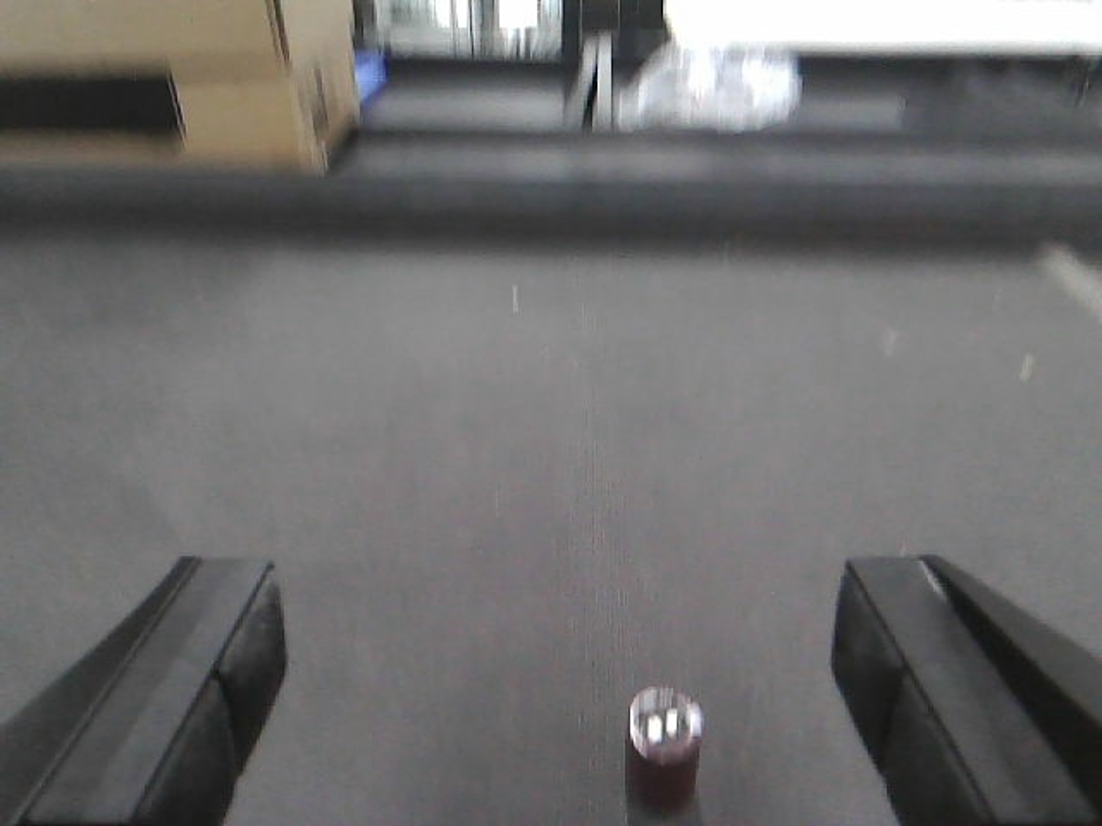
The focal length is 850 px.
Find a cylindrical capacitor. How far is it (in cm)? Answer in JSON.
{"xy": [663, 718], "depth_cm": 36.4}
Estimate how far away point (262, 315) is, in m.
0.77
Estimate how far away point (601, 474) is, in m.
0.57
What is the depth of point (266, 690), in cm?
10.7
